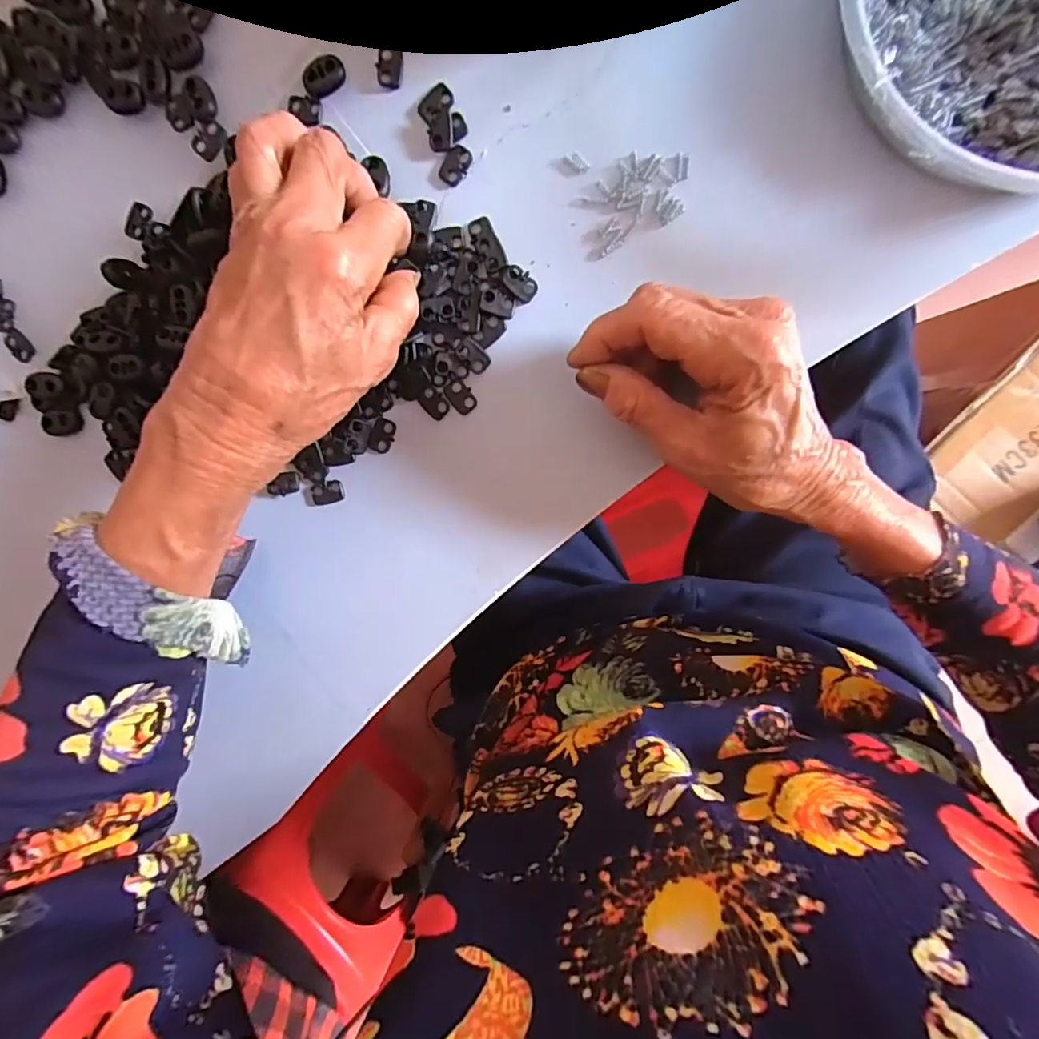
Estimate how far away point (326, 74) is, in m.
0.26
